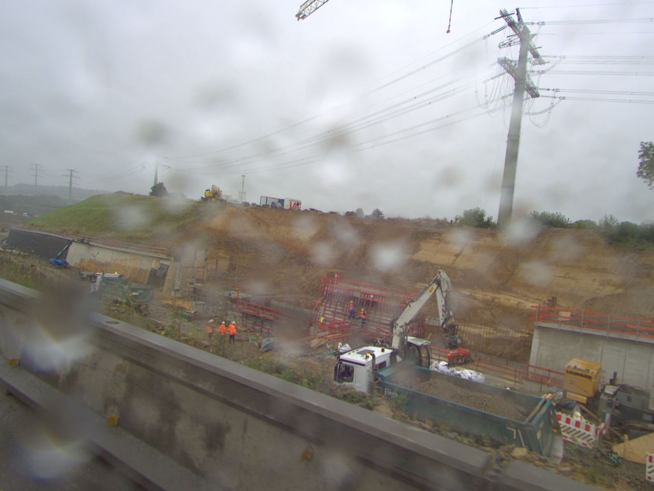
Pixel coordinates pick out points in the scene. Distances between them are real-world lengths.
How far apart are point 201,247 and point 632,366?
5871cm

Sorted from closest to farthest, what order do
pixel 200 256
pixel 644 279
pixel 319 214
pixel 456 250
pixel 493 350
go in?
pixel 493 350
pixel 644 279
pixel 456 250
pixel 200 256
pixel 319 214

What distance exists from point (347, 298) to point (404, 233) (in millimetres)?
30522

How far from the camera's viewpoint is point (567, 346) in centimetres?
2795

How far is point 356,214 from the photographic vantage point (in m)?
75.9

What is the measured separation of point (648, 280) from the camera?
38.4 metres

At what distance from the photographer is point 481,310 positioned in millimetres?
44805

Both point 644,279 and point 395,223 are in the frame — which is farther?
point 395,223

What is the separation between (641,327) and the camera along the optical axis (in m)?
25.3

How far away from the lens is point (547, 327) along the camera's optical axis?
29017 millimetres

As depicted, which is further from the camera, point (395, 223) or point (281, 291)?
point (395, 223)

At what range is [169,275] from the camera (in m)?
60.8

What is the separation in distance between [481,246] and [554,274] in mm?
11338

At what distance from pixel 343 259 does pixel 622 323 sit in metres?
42.2

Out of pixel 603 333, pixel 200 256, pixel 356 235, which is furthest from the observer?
pixel 356 235

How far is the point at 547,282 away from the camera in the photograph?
1907 inches

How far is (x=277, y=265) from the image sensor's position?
67020 mm

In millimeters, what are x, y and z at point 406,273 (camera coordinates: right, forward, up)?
(11729, 58717, -4036)

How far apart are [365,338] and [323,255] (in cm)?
3004

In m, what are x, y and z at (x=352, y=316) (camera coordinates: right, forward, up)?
(2.53, 38.78, -6.58)

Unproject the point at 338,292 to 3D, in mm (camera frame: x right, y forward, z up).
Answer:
(1144, 39265, -4387)

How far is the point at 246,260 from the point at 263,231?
8394mm

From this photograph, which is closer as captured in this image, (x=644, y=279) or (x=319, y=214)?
(x=644, y=279)
